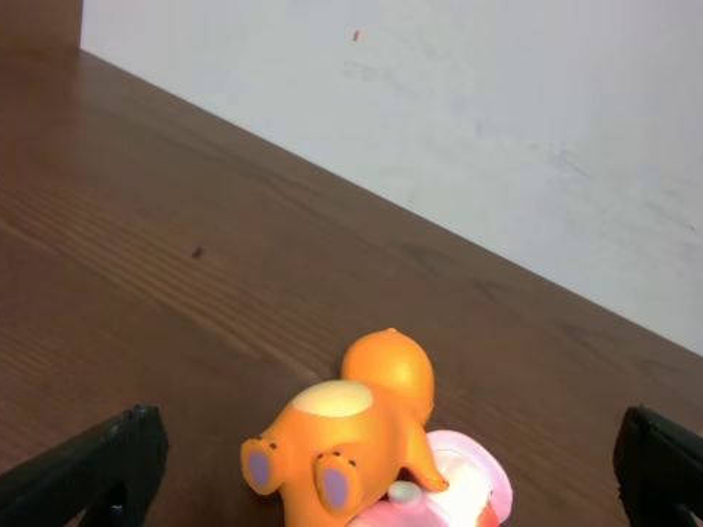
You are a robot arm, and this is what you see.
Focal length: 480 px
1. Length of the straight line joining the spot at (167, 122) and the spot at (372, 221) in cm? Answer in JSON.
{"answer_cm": 27.5}
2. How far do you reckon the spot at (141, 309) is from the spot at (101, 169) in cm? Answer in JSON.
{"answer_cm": 19.2}
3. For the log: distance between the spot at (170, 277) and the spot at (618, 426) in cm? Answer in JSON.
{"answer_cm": 40.2}
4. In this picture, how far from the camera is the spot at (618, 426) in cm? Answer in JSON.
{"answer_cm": 40.8}
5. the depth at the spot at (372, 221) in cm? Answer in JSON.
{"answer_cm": 56.6}
